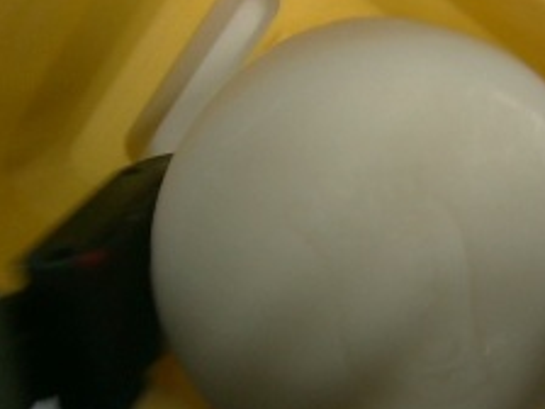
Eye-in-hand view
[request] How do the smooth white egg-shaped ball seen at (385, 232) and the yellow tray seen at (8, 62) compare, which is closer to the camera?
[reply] The smooth white egg-shaped ball is nearer the lens.
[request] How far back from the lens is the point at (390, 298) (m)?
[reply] Approximately 0.069 metres.
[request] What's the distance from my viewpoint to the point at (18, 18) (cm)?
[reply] Looks like 8.3 centimetres.
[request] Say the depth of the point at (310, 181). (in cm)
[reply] Roughly 6.9 centimetres from the viewpoint.
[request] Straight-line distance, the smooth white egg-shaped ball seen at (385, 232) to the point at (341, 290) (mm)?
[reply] About 10 millimetres apart.
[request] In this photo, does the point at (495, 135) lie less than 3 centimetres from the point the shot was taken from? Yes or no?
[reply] no
